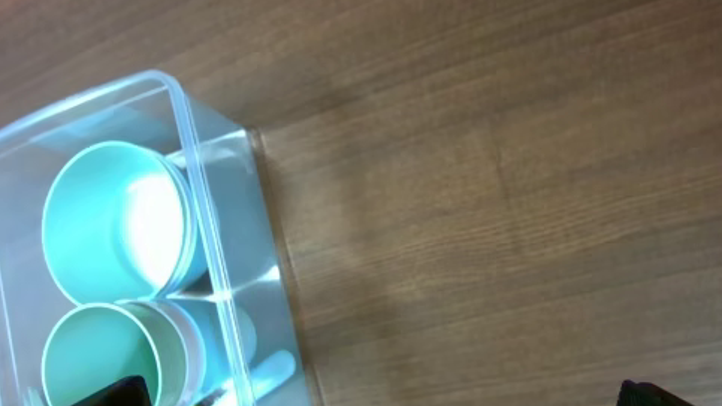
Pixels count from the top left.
distance camera to the surface at (x=507, y=336) ... 0.314 m
the surface at (x=293, y=323) or the surface at (x=3, y=96) in front ... The surface at (x=293, y=323)
the surface at (x=438, y=399) depth (from camera) ... 0.325 m
the surface at (x=704, y=300) depth (from camera) ... 0.279 m
farther object (the surface at (x=14, y=48) | the surface at (x=85, y=93)) ... The surface at (x=14, y=48)
